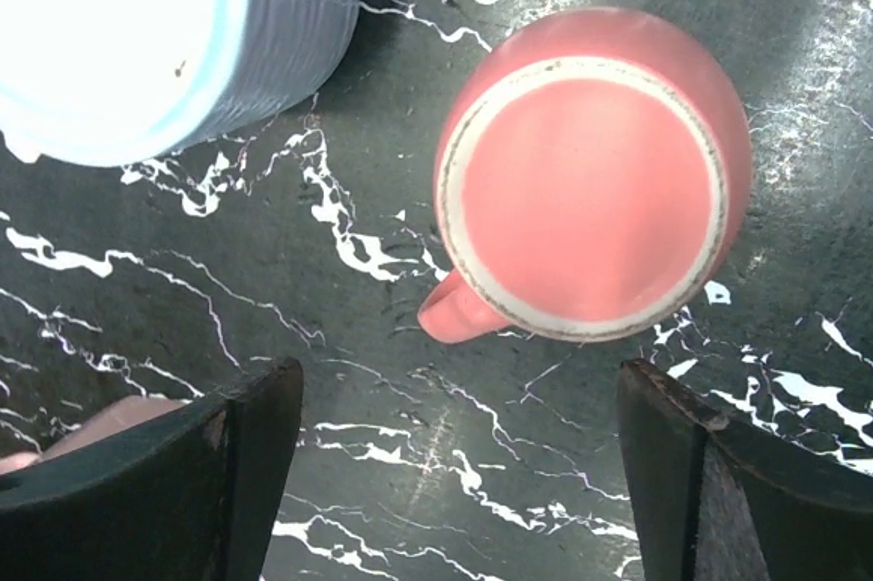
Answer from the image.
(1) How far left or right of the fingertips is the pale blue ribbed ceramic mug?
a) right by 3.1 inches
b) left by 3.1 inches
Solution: b)
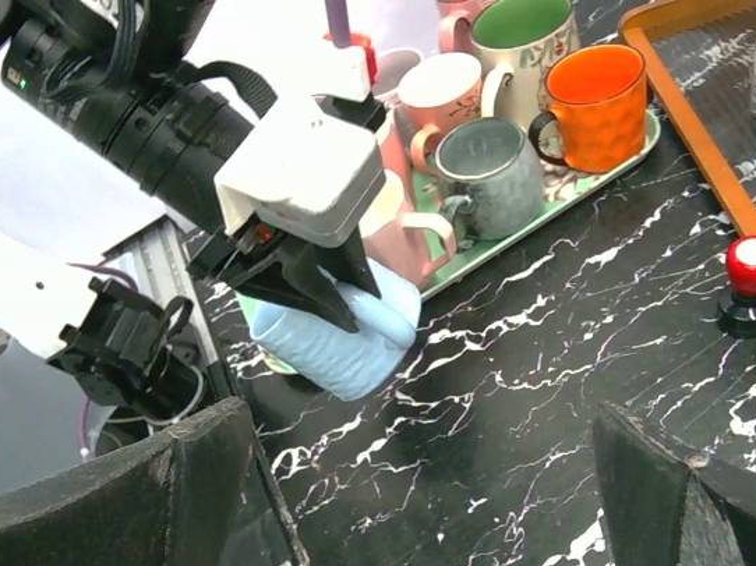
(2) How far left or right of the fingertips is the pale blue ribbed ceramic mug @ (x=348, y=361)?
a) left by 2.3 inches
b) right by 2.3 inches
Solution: a)
